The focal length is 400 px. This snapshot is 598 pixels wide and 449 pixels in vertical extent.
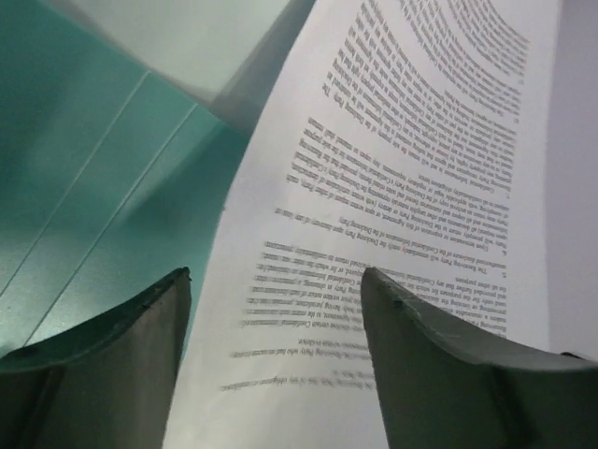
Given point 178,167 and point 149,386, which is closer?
point 149,386

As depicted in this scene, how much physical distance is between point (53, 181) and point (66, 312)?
2.37 inches

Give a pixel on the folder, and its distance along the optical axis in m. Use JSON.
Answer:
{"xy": [19, 186], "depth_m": 0.085}

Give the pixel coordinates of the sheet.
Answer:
(401,186)

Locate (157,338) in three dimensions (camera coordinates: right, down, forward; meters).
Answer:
(-0.038, 0.031, 0.104)

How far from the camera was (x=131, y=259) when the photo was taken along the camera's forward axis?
140 mm

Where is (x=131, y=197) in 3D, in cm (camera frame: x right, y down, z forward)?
(-5.1, -0.8, 11.7)

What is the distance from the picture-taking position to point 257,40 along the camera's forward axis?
11.5cm

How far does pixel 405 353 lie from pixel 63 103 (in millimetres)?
95

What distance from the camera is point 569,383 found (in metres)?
0.044

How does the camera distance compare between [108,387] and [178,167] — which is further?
[178,167]

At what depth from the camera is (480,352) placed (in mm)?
73

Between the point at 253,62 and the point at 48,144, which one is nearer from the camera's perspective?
the point at 48,144

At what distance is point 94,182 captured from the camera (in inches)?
3.99

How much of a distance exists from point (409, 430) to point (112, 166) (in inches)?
3.91

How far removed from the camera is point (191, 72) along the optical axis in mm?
102

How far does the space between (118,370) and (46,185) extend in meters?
0.047

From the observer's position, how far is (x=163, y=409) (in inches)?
4.39

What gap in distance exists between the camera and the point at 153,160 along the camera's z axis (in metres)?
0.114
